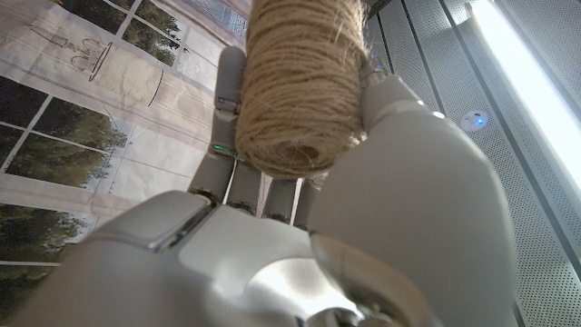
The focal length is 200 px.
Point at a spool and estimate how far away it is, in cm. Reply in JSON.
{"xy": [304, 83], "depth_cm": 8.7}
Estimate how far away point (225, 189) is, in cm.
10.5
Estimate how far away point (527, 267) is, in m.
0.80
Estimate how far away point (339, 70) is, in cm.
9.0
